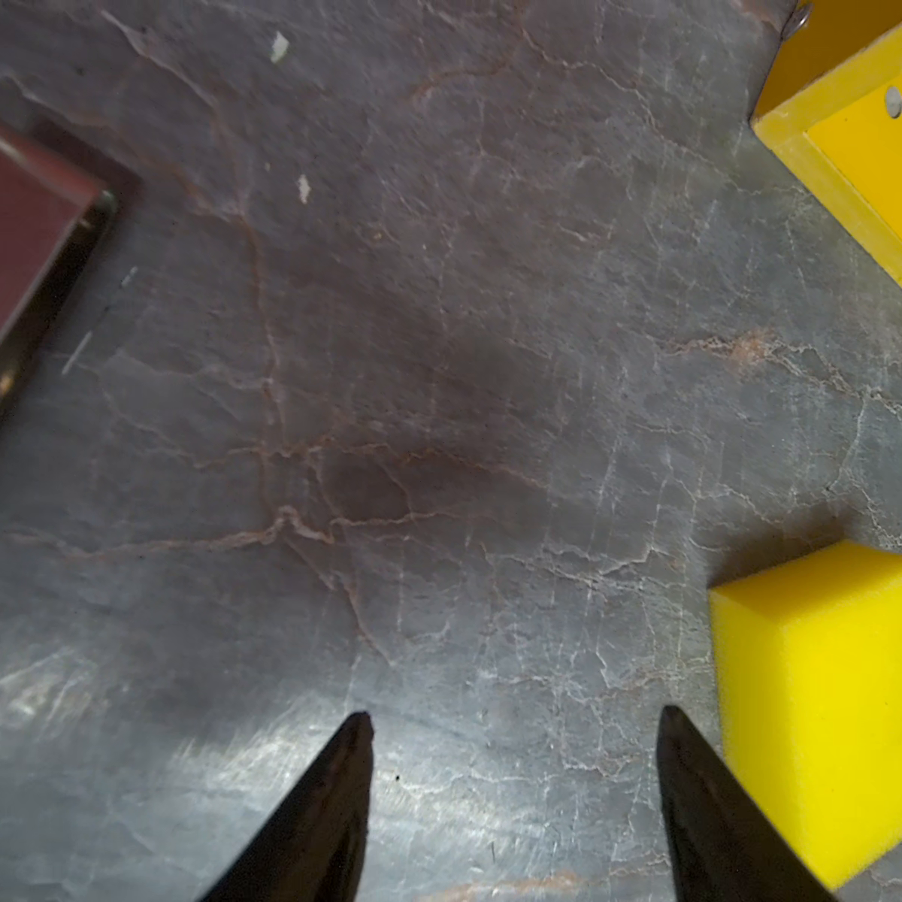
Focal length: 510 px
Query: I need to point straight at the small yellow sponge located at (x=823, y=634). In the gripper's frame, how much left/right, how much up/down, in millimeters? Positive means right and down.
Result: (92, 25)
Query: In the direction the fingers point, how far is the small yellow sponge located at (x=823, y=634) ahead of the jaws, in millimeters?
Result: 48
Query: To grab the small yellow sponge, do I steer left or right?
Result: right
